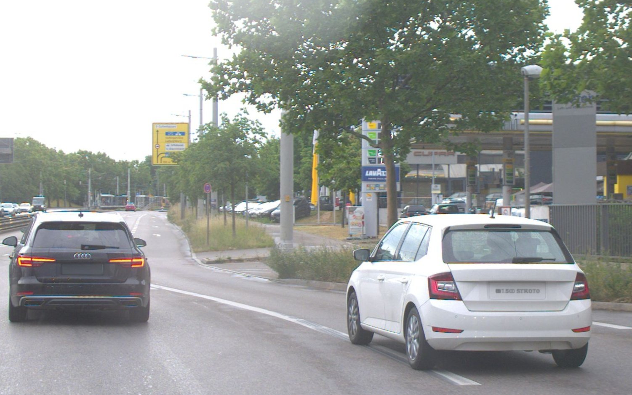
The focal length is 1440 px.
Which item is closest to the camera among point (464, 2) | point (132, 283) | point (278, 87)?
point (132, 283)

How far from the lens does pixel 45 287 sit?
17.0 meters

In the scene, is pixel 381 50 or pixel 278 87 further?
pixel 278 87

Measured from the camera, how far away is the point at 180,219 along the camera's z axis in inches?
679

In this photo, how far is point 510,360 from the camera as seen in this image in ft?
41.2

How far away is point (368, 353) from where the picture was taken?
15145 mm

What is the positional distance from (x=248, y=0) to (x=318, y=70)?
3.36 metres

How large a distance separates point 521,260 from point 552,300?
44 centimetres

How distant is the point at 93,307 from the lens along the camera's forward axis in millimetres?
17009

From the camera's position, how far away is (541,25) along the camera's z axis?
28.1 meters

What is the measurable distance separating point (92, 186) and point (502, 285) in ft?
21.1

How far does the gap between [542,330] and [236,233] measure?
174 feet

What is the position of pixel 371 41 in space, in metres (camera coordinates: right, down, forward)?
(1.08, -3.01, 28.08)

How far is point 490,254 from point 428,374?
1.45m

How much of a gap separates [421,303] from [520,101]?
17605mm

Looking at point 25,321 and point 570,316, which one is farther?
point 25,321

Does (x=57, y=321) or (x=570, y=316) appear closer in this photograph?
(x=570, y=316)

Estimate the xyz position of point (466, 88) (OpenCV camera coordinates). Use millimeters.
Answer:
(3457, -2485, 33313)

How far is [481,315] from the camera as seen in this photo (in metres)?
12.5

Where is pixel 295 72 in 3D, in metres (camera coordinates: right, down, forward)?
(-0.49, -2.95, 34.18)

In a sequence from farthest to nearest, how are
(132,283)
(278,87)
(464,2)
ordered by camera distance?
(278,87), (464,2), (132,283)

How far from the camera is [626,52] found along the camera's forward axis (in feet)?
70.5

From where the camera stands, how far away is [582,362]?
12.8 m
